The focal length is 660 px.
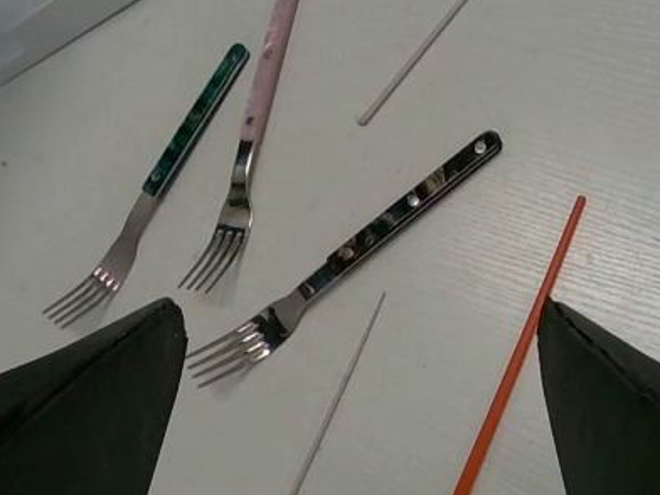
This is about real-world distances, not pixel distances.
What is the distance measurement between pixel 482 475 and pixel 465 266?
105 mm

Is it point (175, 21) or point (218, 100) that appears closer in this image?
point (218, 100)

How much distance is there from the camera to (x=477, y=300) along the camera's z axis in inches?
13.30

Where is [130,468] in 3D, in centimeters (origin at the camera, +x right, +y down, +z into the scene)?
(-3.6, 4.0, 12.3)

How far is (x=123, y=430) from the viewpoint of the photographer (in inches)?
4.69

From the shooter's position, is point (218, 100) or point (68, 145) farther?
point (68, 145)

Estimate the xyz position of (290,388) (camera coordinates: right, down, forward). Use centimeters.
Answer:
(-2.1, 7.8, 37.0)

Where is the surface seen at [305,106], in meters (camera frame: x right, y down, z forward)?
(-0.015, -0.088, 0.413)

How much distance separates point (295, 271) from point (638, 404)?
30.6 cm

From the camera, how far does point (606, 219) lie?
32.0 centimetres

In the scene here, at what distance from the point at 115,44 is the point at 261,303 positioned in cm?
24.3

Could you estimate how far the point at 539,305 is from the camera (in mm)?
320

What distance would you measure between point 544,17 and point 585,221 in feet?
0.401

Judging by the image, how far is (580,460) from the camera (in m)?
0.114

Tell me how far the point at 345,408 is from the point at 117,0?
1.127 feet

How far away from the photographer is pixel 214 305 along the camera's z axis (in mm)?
405

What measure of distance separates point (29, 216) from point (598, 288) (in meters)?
0.391

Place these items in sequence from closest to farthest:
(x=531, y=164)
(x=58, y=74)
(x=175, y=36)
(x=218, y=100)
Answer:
(x=531, y=164), (x=218, y=100), (x=175, y=36), (x=58, y=74)

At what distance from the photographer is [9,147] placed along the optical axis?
1.704ft

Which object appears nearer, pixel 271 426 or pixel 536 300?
pixel 536 300

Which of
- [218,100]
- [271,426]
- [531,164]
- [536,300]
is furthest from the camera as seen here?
[218,100]

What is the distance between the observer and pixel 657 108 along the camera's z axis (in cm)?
32.2

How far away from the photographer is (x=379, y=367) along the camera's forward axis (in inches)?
13.83
